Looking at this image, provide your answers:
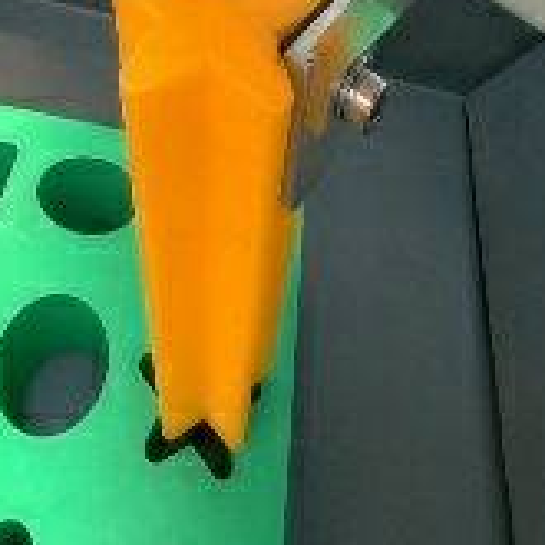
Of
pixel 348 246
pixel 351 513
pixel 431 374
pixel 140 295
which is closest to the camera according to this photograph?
pixel 140 295

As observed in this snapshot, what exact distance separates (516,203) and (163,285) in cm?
27.7

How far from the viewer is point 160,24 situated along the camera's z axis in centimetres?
11.3

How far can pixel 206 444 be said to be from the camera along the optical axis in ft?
0.765

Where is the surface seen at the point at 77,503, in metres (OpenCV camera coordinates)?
(-0.081, 0.072, 0.211)

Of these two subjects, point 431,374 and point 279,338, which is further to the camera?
point 431,374

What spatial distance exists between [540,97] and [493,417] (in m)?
0.166

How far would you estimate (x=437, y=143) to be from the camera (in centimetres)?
39.6

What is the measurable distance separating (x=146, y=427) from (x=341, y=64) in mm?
162

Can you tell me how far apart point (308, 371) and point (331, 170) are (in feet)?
0.387

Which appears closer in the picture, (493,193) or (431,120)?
(493,193)

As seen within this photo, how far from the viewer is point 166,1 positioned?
11.7cm

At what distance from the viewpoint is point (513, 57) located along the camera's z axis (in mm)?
394

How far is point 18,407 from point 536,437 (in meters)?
0.273

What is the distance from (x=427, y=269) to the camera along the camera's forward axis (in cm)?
35.0

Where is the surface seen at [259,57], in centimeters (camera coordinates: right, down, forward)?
(-0.3, -3.5, 11.0)

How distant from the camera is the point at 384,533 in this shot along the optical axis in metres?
0.280

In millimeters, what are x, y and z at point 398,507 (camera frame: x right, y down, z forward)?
(65, 93, 287)

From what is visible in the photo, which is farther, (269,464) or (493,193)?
(493,193)

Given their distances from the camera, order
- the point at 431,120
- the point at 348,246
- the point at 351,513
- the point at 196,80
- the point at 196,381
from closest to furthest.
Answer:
the point at 196,80
the point at 196,381
the point at 351,513
the point at 348,246
the point at 431,120

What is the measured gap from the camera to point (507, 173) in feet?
1.181

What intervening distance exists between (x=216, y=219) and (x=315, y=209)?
0.222m

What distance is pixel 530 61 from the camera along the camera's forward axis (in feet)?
1.236
